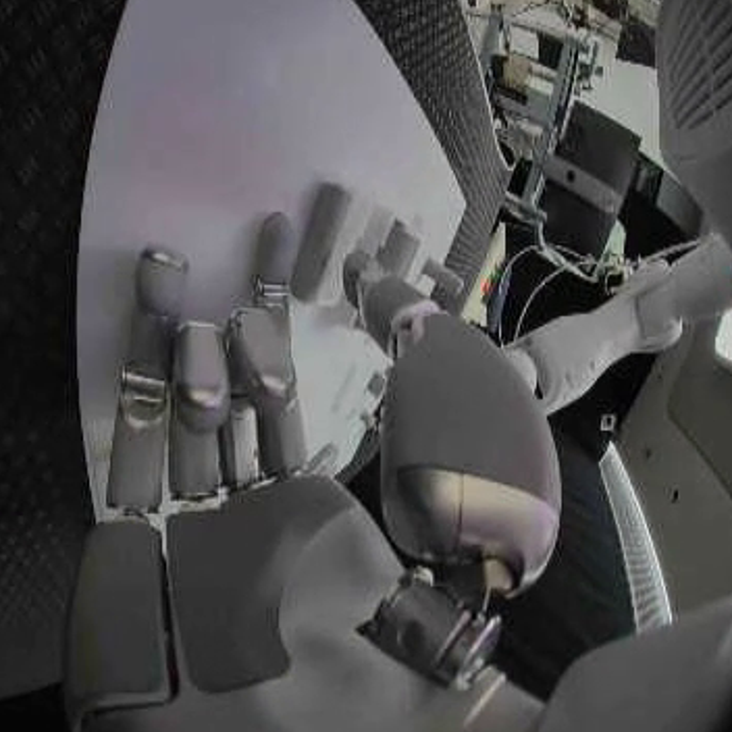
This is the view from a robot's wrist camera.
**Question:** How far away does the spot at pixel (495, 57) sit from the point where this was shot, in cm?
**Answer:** ~81.2 centimetres

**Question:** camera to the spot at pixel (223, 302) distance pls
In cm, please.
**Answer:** ~11.2 centimetres

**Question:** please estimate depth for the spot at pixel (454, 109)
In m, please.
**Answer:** ~0.210 metres

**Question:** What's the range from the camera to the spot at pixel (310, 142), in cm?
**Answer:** ~10.8 centimetres

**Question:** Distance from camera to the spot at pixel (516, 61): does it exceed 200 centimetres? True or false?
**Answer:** False

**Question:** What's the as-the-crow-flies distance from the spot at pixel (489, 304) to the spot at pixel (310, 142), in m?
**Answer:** ~1.493 metres

